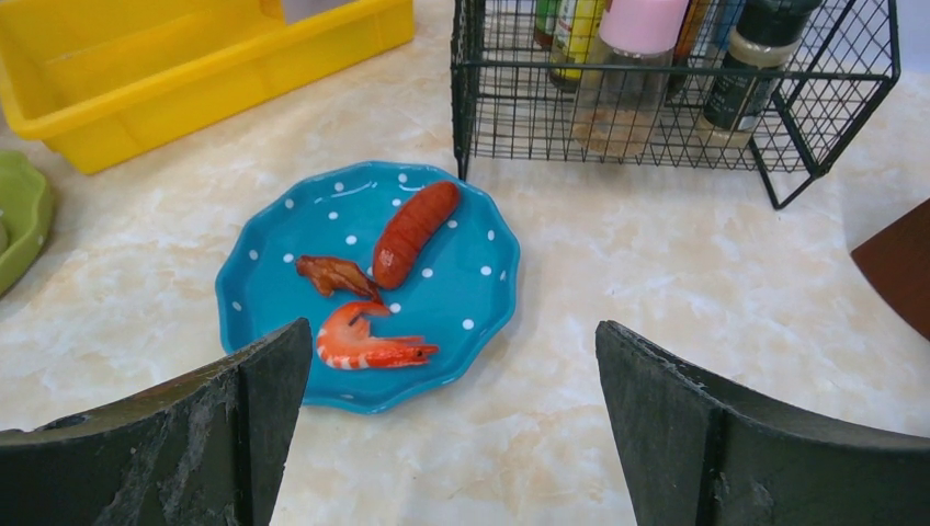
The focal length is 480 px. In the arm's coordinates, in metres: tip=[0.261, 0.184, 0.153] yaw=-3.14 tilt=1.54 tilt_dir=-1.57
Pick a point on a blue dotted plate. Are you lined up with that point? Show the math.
Blue dotted plate: pixel (461, 286)
Where the gripper would land if it went straight down: (465, 464)
Offset right in the image ≈ -0.002 m
Offset up in the image ≈ 0.111 m
Image right, in the arm's axes = (cos(yaw), sin(yaw)) = (cos(-3.14), sin(-3.14)) = (-1.000, -0.002)
Image up, in the arm's axes = (-sin(yaw), cos(yaw)) = (0.002, -1.000)
Move = offset right × image right + offset up × image up = -0.002 × (-1.000, -0.002) + 0.111 × (0.002, -1.000) = (0.002, -0.111) m
Target = tip + move = (0.261, 0.184) + (0.002, -0.111) = (0.263, 0.073) m
Distance to move = √(0.002² + (-0.111)²) = 0.111 m
Lined up (within 0.02 m)? 0.111 ≥ 0.02, so no
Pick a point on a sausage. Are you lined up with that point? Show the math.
Sausage: pixel (415, 232)
Where the gripper would land if it went straight down: (465, 464)
Offset right in the image ≈ -0.032 m
Offset up in the image ≈ 0.138 m
Image right, in the arm's axes = (cos(yaw), sin(yaw)) = (cos(-3.14), sin(-3.14)) = (-1.000, -0.002)
Image up, in the arm's axes = (-sin(yaw), cos(yaw)) = (0.002, -1.000)
Move = offset right × image right + offset up × image up = -0.032 × (-1.000, -0.002) + 0.138 × (0.002, -1.000) = (0.032, -0.138) m
Target = tip + move = (0.261, 0.184) + (0.032, -0.138) = (0.293, 0.046) m
Distance to move = √(0.032² + (-0.138)²) = 0.142 m
Lined up (within 0.02 m)? 0.142 ≥ 0.02, so no
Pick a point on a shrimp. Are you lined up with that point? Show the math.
Shrimp: pixel (367, 342)
Where the gripper would land if it went straight down: (465, 464)
Offset right in the image ≈ -0.057 m
Offset up in the image ≈ 0.063 m
Image right, in the arm's axes = (cos(yaw), sin(yaw)) = (cos(-3.14), sin(-3.14)) = (-1.000, -0.002)
Image up, in the arm's axes = (-sin(yaw), cos(yaw)) = (0.002, -1.000)
Move = offset right × image right + offset up × image up = -0.057 × (-1.000, -0.002) + 0.063 × (0.002, -1.000) = (0.057, -0.063) m
Target = tip + move = (0.261, 0.184) + (0.057, -0.063) = (0.318, 0.121) m
Distance to move = √(0.057² + (-0.063)²) = 0.085 m
Lined up (within 0.02 m)? 0.085 ≥ 0.02, so no
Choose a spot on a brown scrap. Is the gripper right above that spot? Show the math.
Brown scrap: pixel (331, 273)
Where the gripper would land if it went straight down: (465, 464)
Offset right in the image ≈ -0.084 m
Offset up in the image ≈ 0.109 m
Image right, in the arm's axes = (cos(yaw), sin(yaw)) = (cos(-3.14), sin(-3.14)) = (-1.000, -0.002)
Image up, in the arm's axes = (-sin(yaw), cos(yaw)) = (0.002, -1.000)
Move = offset right × image right + offset up × image up = -0.084 × (-1.000, -0.002) + 0.109 × (0.002, -1.000) = (0.084, -0.109) m
Target = tip + move = (0.261, 0.184) + (0.084, -0.109) = (0.345, 0.075) m
Distance to move = √(0.084² + (-0.109)²) = 0.138 m
Lined up (within 0.02 m)? 0.138 ≥ 0.02, so no
